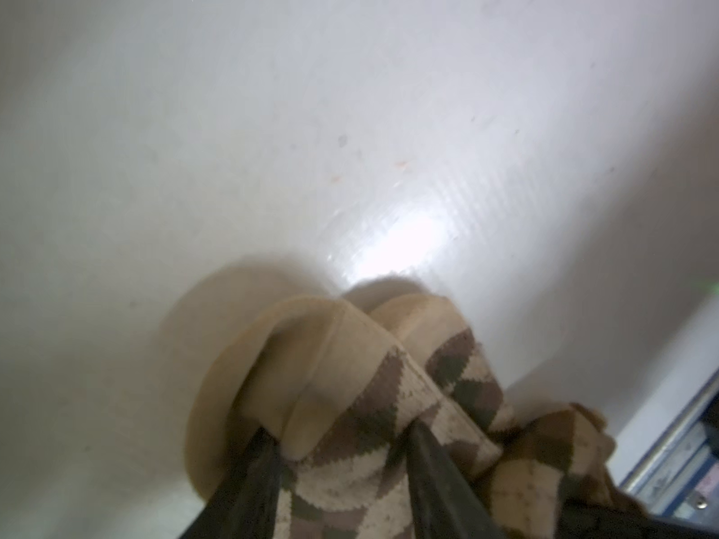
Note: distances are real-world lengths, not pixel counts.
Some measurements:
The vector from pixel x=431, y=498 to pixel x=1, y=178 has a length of 11.4 centimeters.
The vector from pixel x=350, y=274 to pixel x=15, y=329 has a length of 8.2 centimeters.
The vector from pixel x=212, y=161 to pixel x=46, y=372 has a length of 6.4 centimeters.
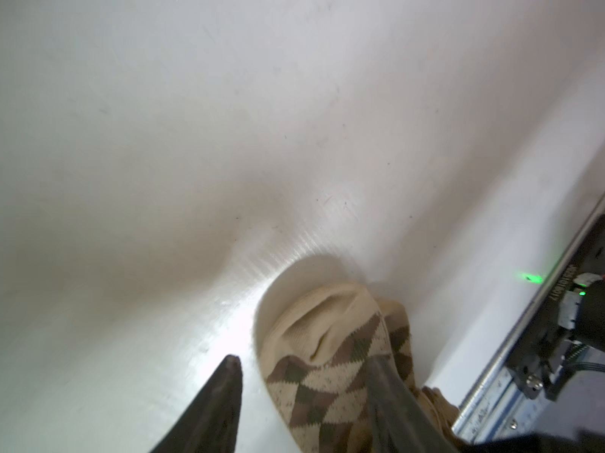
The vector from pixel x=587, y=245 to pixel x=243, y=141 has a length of 35.9 centimeters.
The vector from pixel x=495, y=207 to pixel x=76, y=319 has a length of 26.9 centimeters.
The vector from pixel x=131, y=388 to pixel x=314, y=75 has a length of 16.6 centimeters.
